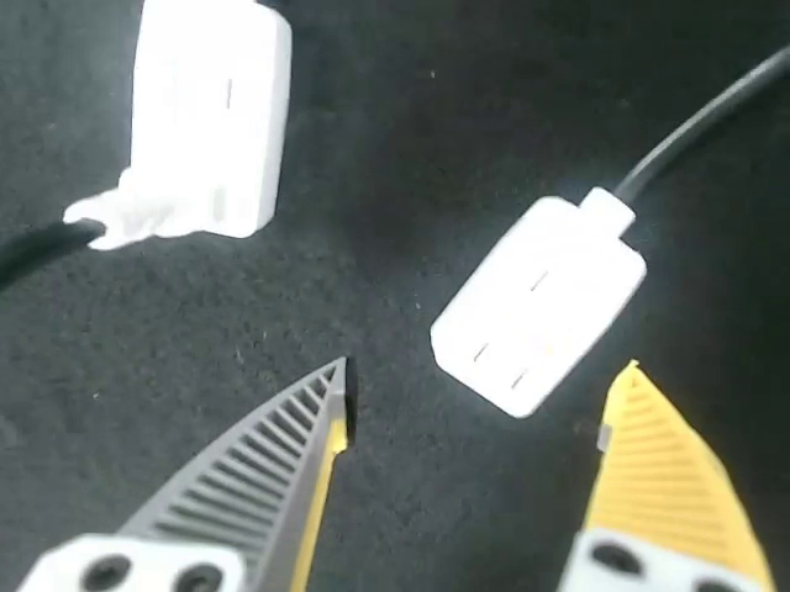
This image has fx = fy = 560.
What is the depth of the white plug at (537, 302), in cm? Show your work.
Physical size ≈ 5.6 cm
Opposite edges: (470, 387), (620, 201)
Apparent size = √((620 − 470)² + (387 − 201)²) = 239 px
Depth = focal length × physical size / apparent size = 560 × 5.6 / 239 = 13.1 cm
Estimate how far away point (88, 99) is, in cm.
14.0
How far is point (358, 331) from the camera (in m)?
0.16
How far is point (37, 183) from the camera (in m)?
0.15
